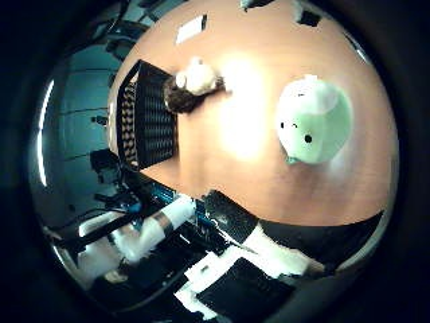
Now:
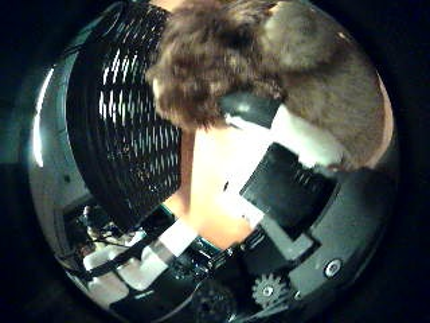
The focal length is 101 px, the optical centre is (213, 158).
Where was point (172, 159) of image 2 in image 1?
[168, 130]
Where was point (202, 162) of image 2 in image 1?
[182, 127]
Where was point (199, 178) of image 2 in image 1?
[182, 137]
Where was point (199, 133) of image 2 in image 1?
[179, 115]
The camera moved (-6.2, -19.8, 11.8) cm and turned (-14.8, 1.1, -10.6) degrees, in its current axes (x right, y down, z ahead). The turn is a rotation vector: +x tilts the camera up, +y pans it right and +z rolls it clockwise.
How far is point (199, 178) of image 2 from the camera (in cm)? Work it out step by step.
In image 1: (182, 137)
Lens distortion: small
With the camera's turn undone = (182, 137) rotated by (14.8, -1.1, 10.6) degrees = (184, 101)
Disparity in y = 101 - 178 = -77 px
Pixels from centre = 101 - 158 = -57 px
Depth = (focal length * move down - pixels from centre * move ahead) / disparity = (101 * (-19.8) - (-57) * 11.8) / (-77) = (-1999.8 - (-672.6)) / (-77) = -1327.2 / (-77) = 17.2 cm
